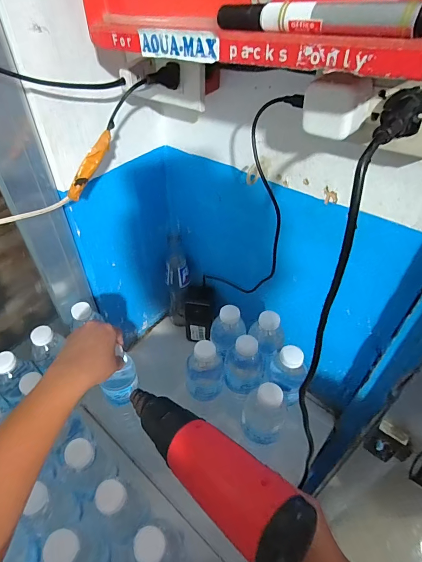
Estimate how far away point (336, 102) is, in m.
0.26
